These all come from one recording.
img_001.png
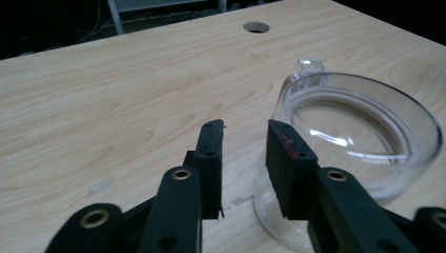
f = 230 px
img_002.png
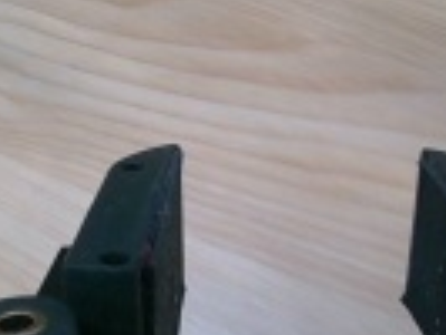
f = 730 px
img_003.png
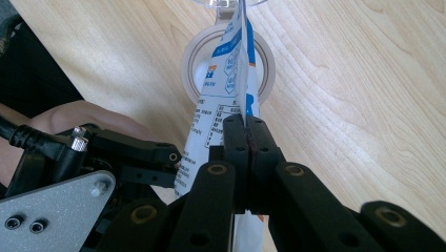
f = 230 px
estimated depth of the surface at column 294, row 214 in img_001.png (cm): 8
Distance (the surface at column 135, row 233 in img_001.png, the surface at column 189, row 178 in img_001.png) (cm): 2
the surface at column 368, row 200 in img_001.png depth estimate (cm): 6
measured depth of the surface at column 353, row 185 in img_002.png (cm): 19
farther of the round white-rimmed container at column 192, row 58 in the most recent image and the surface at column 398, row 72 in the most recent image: surface at column 398, row 72 in the most recent image
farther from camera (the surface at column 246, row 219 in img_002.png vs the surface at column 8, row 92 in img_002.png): surface at column 8, row 92 in img_002.png
